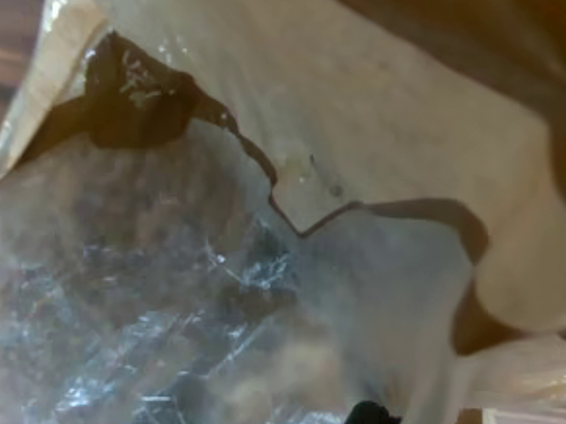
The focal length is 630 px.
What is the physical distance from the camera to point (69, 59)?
0.109 metres

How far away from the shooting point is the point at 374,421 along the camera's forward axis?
0.084m

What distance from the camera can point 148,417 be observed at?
117 mm

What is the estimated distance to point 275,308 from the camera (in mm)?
121

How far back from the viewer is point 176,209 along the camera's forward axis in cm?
11.7

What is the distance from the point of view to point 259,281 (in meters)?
0.120

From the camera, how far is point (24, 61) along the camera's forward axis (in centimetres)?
11.0

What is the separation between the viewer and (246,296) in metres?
0.121
